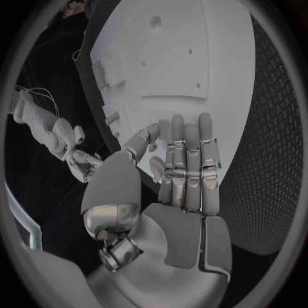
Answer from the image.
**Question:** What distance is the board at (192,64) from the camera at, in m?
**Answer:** It's 0.071 m away.

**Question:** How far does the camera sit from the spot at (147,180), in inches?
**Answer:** Somewhere near 15.4 in.

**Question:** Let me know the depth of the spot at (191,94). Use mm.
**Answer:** Close to 90 mm.

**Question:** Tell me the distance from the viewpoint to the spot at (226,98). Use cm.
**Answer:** About 7.1 cm.

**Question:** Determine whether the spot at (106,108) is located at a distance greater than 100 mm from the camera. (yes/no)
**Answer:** yes

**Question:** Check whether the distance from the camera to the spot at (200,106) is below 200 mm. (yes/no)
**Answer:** yes

